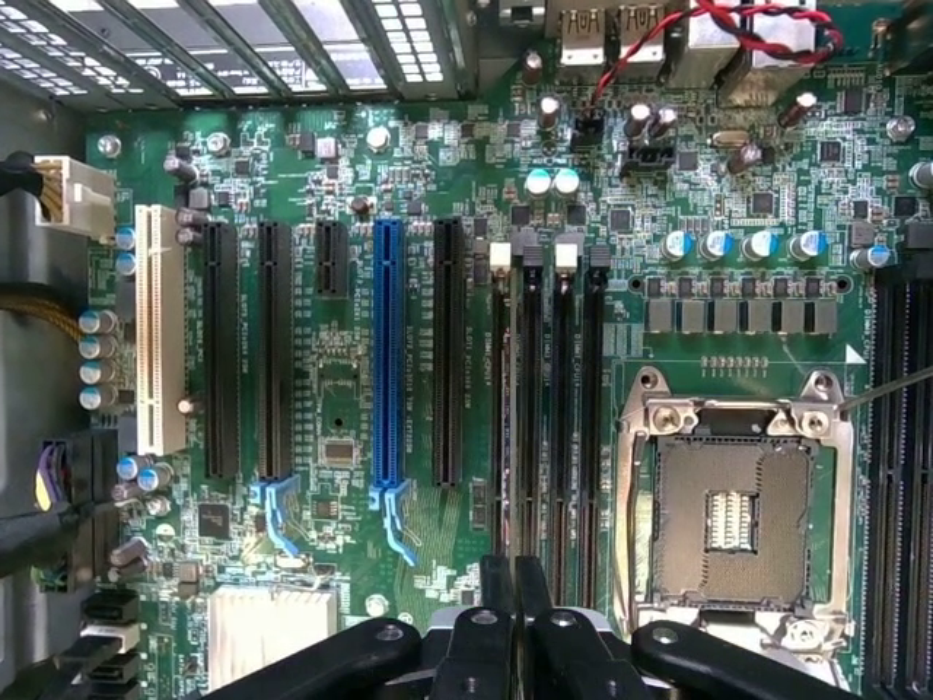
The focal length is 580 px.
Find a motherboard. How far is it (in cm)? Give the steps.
Location: (426, 336)
Edge pixels: (86, 356), (874, 348)
Span in pixels = sqrt((874 - 86)^2 + (356 - 348)^2) = 788 px
Physical span ≈ 27.1 cm
Depth = focal length * physical span / span in pixels = 580 * 27.1 / 788 = 19.9 cm
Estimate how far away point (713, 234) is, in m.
0.18
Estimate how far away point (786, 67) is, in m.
0.16
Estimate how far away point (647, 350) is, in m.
0.19
